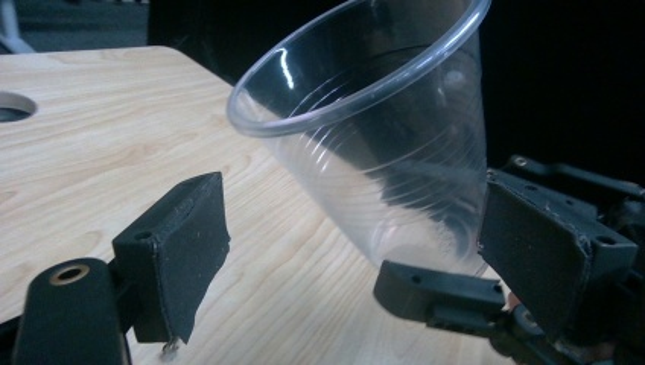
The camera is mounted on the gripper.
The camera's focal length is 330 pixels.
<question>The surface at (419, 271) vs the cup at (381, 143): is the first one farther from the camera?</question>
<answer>yes</answer>
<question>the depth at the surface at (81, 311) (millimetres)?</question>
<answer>68 mm.</answer>
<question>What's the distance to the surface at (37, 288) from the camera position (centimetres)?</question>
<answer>Around 7.4 cm.</answer>
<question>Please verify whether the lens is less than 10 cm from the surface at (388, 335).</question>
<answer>no</answer>
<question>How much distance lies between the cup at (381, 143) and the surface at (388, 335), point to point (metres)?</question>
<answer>That's roughly 0.239 m.</answer>
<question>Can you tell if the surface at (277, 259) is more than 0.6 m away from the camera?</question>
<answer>no</answer>
